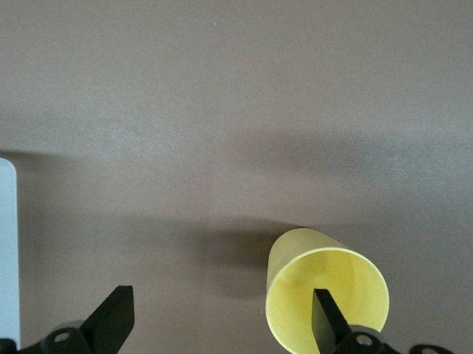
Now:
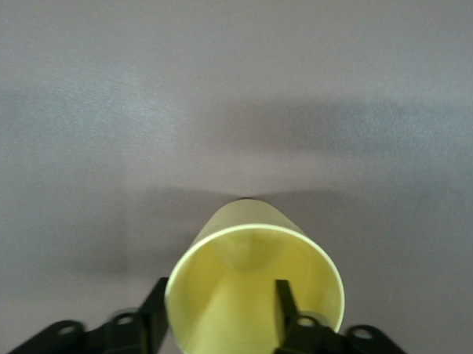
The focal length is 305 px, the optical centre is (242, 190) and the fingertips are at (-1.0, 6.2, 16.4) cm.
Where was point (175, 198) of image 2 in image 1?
[245, 224]
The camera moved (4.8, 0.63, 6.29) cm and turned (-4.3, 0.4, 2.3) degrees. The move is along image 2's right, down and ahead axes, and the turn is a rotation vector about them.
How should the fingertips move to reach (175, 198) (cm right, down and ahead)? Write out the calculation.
In image 1: (245, 224)
Lens distortion: small
Corrected for the turn = (245, 224) rotated by (4.3, -0.4, -2.3) degrees = (244, 201)
Parallax in x = 244 - 175 = 69 px
Pixels from centre = 244 - 242 = 2 px
Depth = (focal length * move right - pixels from centre * move ahead) / parallax = (305 * 4.8 - 2 * 6.29) / 69 = (1464 - 12.58) / 69 = 1451.42 / 69 = 21.0 cm
Right of the camera = (x - centre x) * depth / focal length = (175 - 242) * 21.0 / 305 = -4.6 cm
Down from the camera = (y - centre y) * depth / focal length = (198 - 190) * 21.0 / 305 = 0.6 cm
Offset = (right, down, depth) - fingertips = (-4.6, 0.6, 21.0) - (-1.0, 6.2, 16.4) = (-3.6, -5.6, 4.6) cm
Would the fingertips close on that exact spot? no
